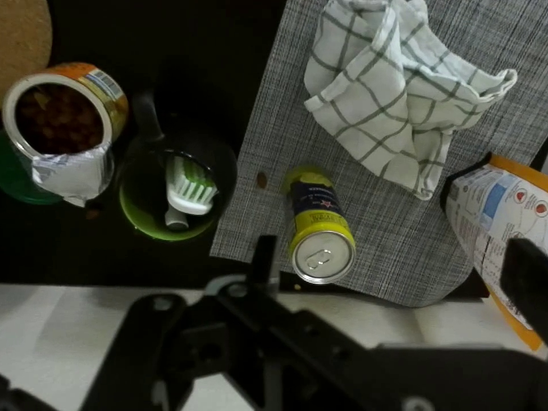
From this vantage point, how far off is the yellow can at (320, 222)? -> 34.3 centimeters
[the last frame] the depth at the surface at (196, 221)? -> 39.4 centimeters
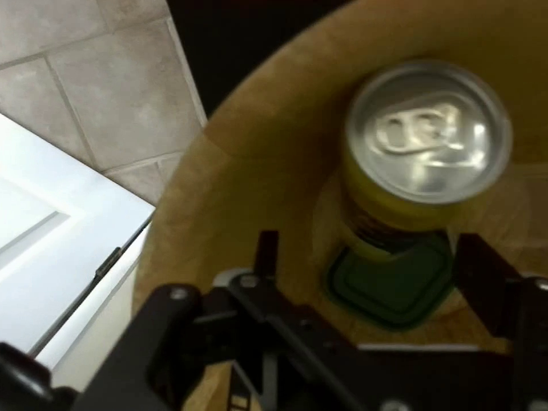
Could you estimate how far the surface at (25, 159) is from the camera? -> 96.8 centimeters
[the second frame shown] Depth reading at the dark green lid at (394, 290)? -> 30.7 centimeters
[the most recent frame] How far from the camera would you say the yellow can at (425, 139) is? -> 15.8 centimeters
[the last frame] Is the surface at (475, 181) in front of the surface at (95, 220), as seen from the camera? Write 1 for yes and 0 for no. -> 1
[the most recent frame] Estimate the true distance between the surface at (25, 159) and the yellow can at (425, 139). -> 102.3 centimeters
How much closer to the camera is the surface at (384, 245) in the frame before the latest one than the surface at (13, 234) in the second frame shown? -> 26.8 centimeters
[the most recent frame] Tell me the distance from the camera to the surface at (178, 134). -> 104.8 centimeters
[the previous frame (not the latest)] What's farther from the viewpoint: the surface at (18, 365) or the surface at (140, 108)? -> the surface at (18, 365)
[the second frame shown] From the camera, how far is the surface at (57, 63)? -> 100.2 centimeters
